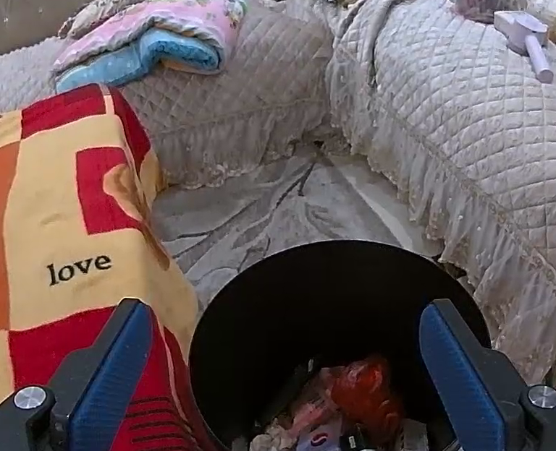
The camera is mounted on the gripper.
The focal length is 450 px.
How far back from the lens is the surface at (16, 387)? Approx. 242 millimeters.
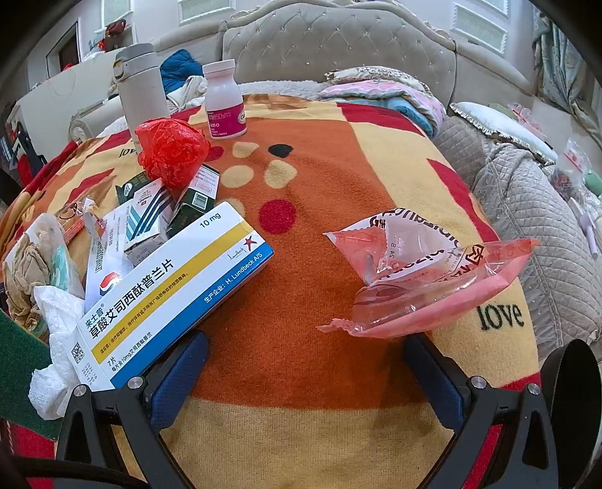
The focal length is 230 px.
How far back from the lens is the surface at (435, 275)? Approx. 82 millimeters.
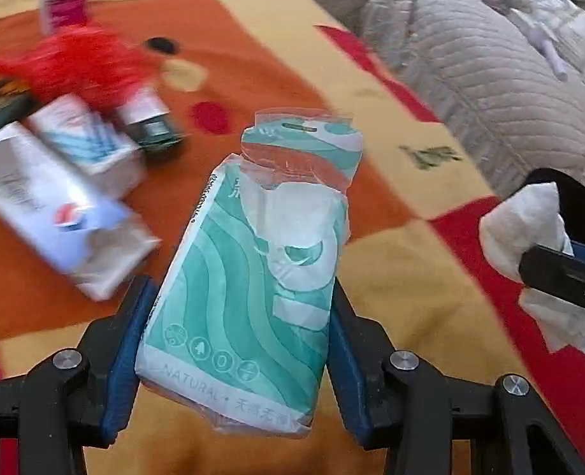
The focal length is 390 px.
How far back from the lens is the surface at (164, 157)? Approx. 219 millimeters.
